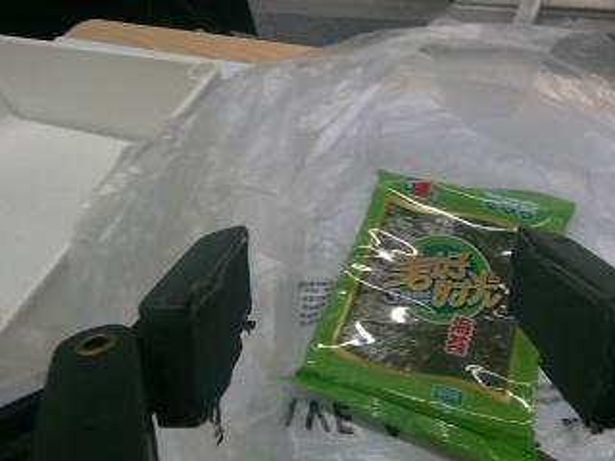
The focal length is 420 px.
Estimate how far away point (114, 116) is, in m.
0.334
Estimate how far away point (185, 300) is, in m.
0.068
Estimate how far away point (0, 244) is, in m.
0.305
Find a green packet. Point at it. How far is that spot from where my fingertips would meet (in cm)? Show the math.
Where the fingertips would meet: at (378, 254), depth ≈ 11.2 cm
Green packet: at (423, 358), depth ≈ 19.7 cm
Forward = object depth - fingertip depth = 19.7 - 11.2 = 8.5 cm
Right of the fingertips ≈ 2.8 cm
Down from the fingertips ≈ 5.4 cm
Straight-line distance = sqrt(forward^2 + right^2 + down^2) = sqrt(8.5^2 + 2.8^2 + 5.4^2) = 10.5 cm
